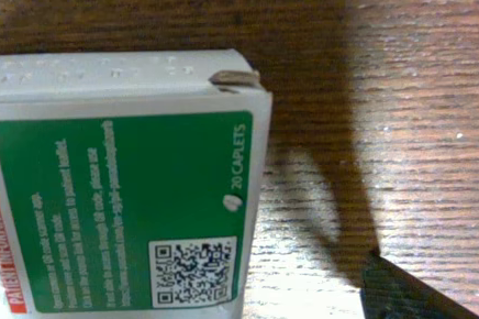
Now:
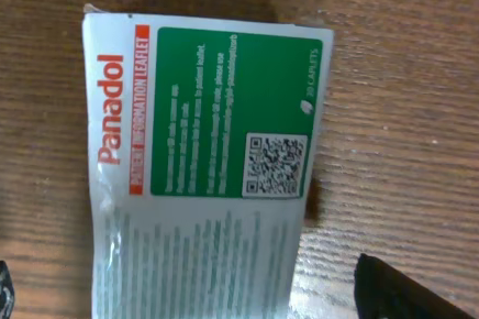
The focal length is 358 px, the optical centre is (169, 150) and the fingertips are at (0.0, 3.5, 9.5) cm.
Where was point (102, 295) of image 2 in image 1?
out of view
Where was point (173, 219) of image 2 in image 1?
out of view
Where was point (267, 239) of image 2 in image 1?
out of view
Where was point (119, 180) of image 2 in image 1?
out of view
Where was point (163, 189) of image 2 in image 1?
[51, 306]
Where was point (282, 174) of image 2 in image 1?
[204, 282]
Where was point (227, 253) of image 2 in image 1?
out of view
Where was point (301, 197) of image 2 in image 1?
[234, 298]
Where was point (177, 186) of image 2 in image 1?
[68, 302]
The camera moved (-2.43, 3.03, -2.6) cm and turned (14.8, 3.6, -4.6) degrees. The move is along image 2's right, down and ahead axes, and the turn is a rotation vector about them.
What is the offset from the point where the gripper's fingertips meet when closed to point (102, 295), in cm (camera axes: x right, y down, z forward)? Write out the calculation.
Match in image 1: out of view, so can't triangulate
Depth ≈ 8.3 cm
Right of the camera = (x − centre x) × depth / focal length = (102 − 169) × 8.3 / 358 = -1.6 cm
Down from the camera = (y − centre y) × depth / focal length = (295 − 150) × 8.3 / 358 = 3.4 cm
Offset = (right, down, depth) − fingertips = (-1.6, 3.4, 8.3) − (0.0, 3.5, 9.5) = (-1.6, -0.1, -1.2) cm
Between the fingers? yes
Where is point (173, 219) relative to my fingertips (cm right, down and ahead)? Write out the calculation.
Match in image 1: out of view, so can't triangulate
Depth ≈ 7.8 cm
Right of the camera = (x − centre x) × depth / focal length = (173 − 169) × 7.8 / 358 = 0.1 cm
Down from the camera = (y − centre y) × depth / focal length = (219 − 150) × 7.8 / 358 = 1.5 cm
Offset = (right, down, depth) − fingertips = (0.1, 1.5, 7.8) − (0.0, 3.5, 9.5) = (0.1, -2.0, -1.7) cm
Between the fingers? no
